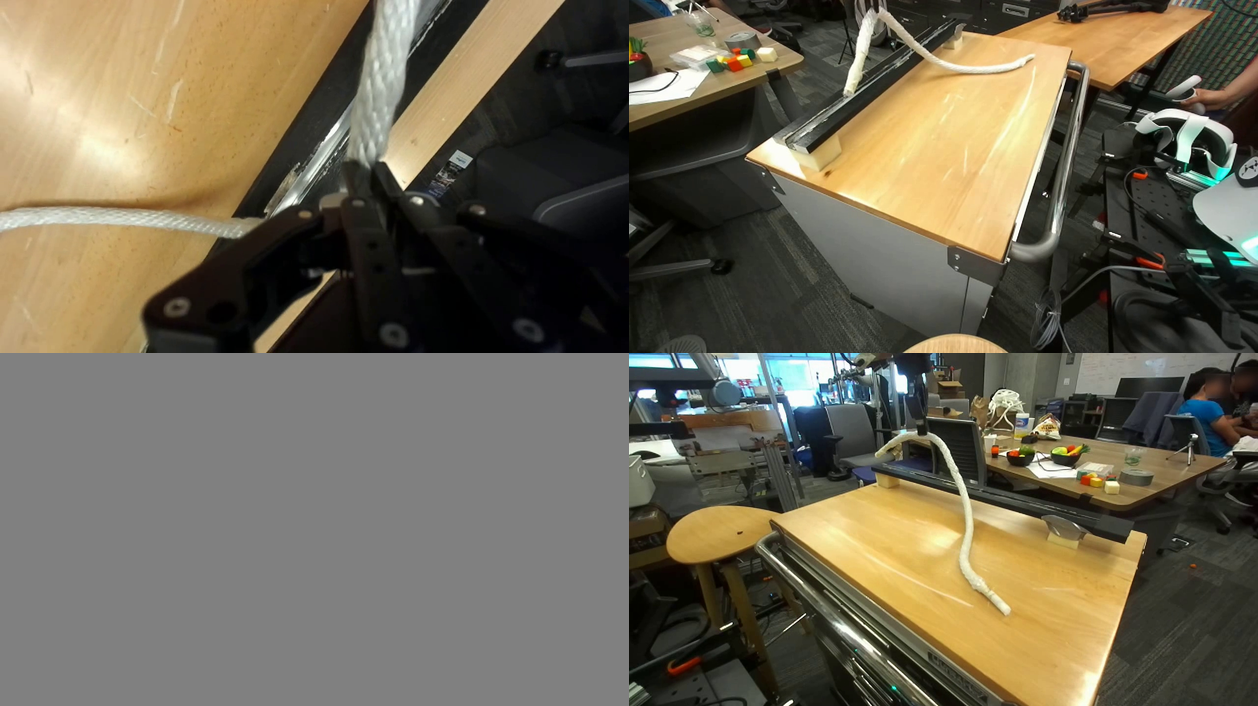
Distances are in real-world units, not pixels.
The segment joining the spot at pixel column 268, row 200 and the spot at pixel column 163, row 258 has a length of 7 inches.
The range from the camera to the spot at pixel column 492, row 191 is 53 inches.
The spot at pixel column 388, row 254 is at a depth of 4 inches.
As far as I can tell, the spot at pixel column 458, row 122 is 14 inches from the camera.
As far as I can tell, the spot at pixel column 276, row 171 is 11 inches from the camera.
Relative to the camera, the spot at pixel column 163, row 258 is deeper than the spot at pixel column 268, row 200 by 3 inches.
